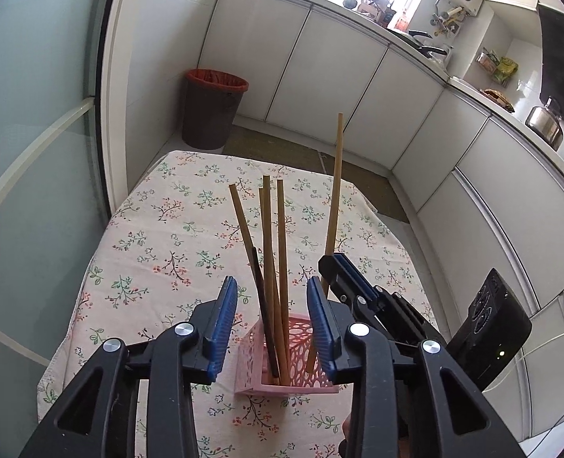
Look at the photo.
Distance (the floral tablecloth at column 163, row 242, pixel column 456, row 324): 1033 millimetres
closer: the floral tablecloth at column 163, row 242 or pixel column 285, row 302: pixel column 285, row 302
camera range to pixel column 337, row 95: 1041 millimetres
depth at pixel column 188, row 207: 390 millimetres
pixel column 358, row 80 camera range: 972 millimetres
